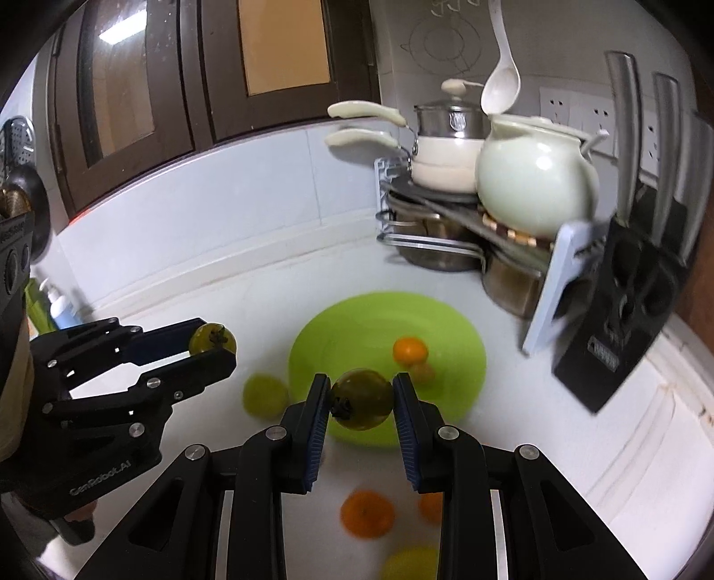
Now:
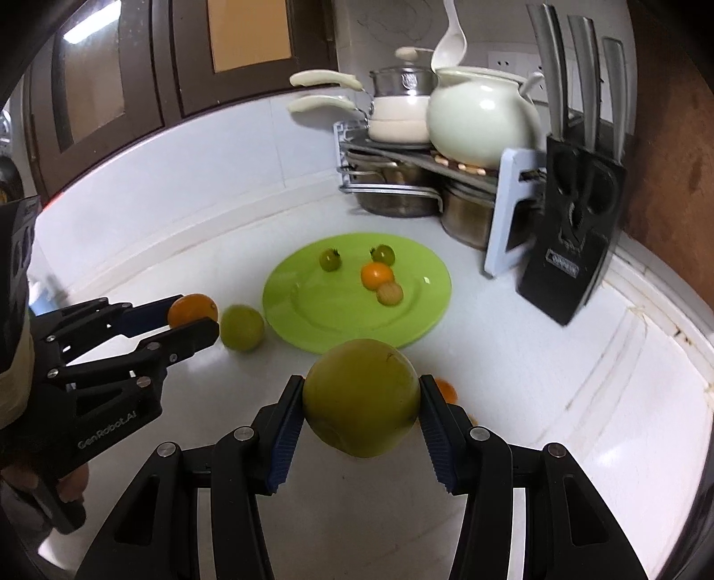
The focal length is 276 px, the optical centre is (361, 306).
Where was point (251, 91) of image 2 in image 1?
[288, 118]
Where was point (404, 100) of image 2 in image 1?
[451, 143]
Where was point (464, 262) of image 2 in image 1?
[501, 333]
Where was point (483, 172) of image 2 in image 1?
[534, 243]
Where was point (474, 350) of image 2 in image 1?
[498, 441]
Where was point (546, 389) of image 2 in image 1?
hidden
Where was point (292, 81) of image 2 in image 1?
[331, 112]
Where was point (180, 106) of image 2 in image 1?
[212, 130]
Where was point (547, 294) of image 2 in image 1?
[582, 381]
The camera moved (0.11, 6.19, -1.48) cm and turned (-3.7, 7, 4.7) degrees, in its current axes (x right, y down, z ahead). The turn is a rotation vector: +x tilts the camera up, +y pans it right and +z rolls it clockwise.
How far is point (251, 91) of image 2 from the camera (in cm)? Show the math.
Match in image 1: (288, 118)
Lens distortion: too large to triangulate
Estimated depth ≈ 41.2 cm
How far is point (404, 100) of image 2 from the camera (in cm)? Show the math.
Match in image 1: (451, 143)
Lens distortion: too large to triangulate
Estimated depth ≈ 34.3 cm
